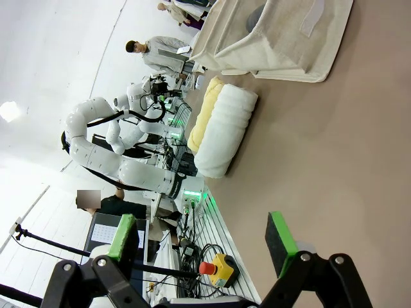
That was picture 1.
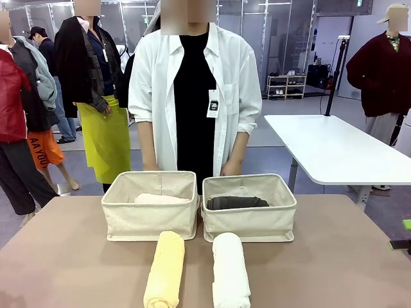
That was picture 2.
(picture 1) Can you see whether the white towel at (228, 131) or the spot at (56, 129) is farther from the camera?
spot at (56, 129)
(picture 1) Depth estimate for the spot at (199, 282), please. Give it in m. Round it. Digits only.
0.78
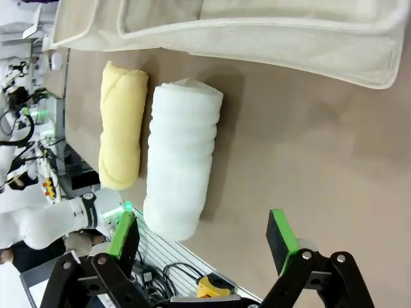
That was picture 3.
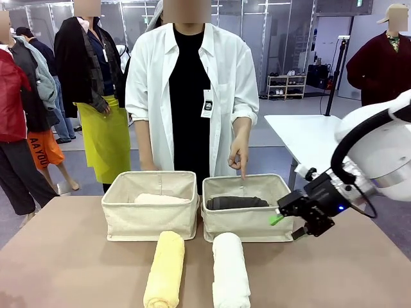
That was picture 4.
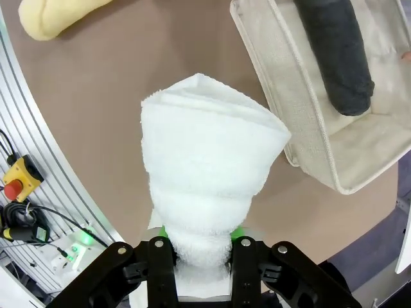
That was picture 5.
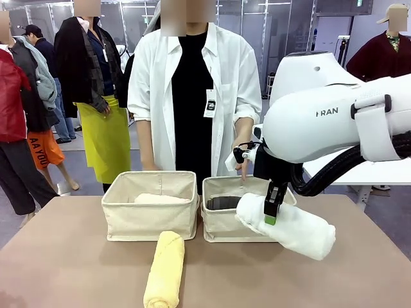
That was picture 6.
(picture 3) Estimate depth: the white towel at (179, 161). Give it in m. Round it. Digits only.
0.27
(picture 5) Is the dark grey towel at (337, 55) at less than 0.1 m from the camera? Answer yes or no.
no
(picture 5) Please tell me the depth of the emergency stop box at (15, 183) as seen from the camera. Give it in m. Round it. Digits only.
0.38
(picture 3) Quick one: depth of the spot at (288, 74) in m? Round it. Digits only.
0.23
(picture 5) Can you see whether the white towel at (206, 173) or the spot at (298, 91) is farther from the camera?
spot at (298, 91)
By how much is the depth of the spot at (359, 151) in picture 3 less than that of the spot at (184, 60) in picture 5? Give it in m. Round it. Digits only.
0.10
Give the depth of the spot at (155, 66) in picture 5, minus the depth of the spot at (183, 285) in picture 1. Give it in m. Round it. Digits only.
-0.60
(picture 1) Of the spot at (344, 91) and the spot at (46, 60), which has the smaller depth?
spot at (344, 91)
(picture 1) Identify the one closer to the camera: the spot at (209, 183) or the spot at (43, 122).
spot at (209, 183)
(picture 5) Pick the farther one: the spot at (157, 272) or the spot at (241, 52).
spot at (241, 52)
